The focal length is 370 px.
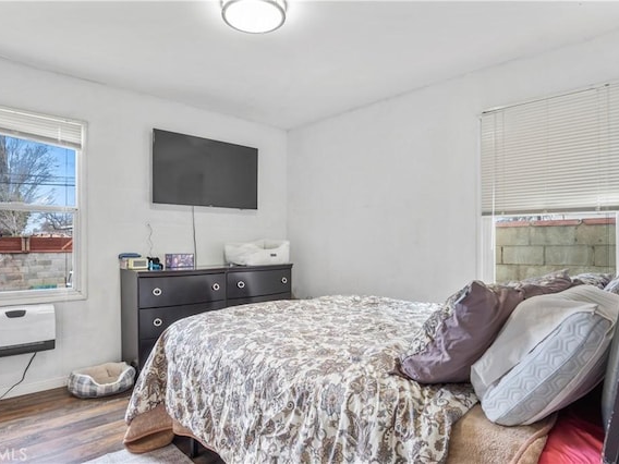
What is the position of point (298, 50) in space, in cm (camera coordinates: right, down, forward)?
(-8, -129, 262)

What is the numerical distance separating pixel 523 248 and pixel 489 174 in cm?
62

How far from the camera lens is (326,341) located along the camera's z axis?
5.67 ft

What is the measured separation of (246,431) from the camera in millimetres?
1471

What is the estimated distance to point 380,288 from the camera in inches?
141

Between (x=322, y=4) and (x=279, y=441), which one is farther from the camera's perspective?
(x=322, y=4)

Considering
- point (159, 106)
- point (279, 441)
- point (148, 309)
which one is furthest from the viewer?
point (159, 106)

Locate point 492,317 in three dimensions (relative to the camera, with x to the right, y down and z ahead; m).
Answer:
(0.57, 0.27, 1.18)

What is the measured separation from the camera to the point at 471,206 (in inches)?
119

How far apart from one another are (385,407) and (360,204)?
277cm

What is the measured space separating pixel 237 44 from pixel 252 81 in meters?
0.62

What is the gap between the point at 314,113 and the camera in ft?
13.1

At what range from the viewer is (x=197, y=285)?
128 inches

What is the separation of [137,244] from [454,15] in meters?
3.08

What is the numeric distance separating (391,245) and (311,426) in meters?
2.43

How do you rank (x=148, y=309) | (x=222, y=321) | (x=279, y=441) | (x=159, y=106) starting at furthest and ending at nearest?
(x=159, y=106) > (x=148, y=309) > (x=222, y=321) > (x=279, y=441)

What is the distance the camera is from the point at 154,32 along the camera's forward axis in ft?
7.75

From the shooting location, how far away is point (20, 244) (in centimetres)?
287

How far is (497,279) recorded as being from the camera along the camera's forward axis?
9.44 ft

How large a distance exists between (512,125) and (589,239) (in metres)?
0.96

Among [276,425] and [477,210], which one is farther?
[477,210]

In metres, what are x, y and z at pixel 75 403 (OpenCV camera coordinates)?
(-1.71, 1.26, 2.64)

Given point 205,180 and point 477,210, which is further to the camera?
point 205,180
